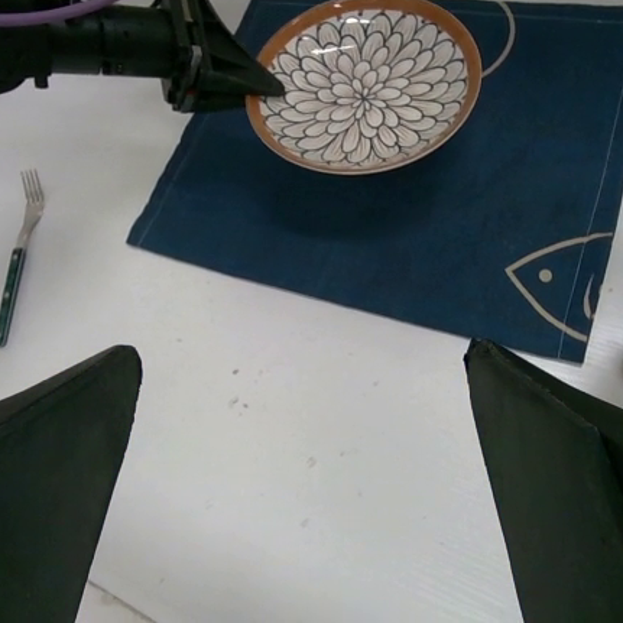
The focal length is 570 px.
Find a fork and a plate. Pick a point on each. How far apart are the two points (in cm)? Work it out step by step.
Fork: at (32, 181), depth ≈ 69.2 cm
Plate: at (379, 72), depth ≈ 53.2 cm
Difference in the image plane ≈ 41.3 cm
Depth difference = 69.2 − 53.2 = 16.0 cm
Straight-line distance = √(difference in the image plane² + depth difference²) = √(41.3² + 16.0²) = 44.3 cm
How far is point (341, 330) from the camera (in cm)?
50.4
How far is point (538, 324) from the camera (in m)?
0.456
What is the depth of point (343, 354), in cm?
49.4
